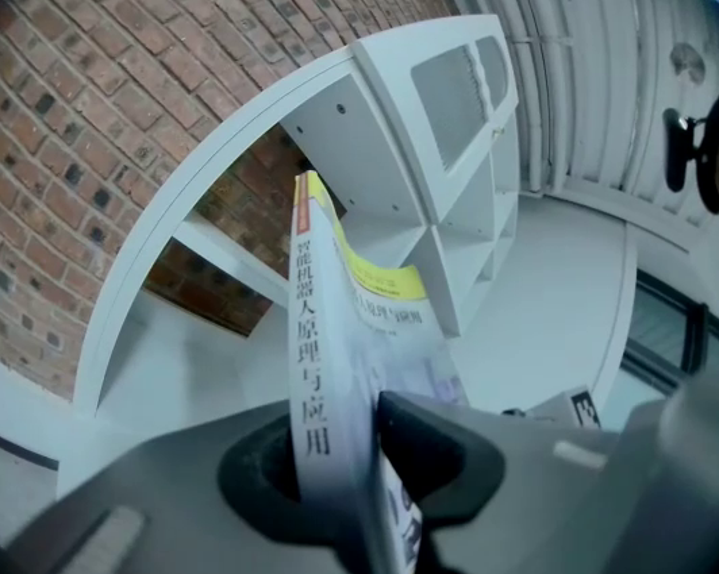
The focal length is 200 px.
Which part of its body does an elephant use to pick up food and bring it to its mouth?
An elephant uses its trunk to pick up food.
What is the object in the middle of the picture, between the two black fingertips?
It is a book with Chinese writing on its spine.
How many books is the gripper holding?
The gripper is holding one book.
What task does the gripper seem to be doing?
It seems to be moving a book to or from the white shelving unit.
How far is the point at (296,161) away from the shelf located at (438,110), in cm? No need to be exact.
My estimate is 33 cm.
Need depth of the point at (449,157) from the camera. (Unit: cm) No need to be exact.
33 cm or so.
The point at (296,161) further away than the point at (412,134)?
Yep.
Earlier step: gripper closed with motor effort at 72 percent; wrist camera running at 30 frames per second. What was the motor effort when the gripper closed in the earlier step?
The motor effort was 72 percent.
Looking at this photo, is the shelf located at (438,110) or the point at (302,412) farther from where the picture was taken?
It's the shelf located at (438,110).
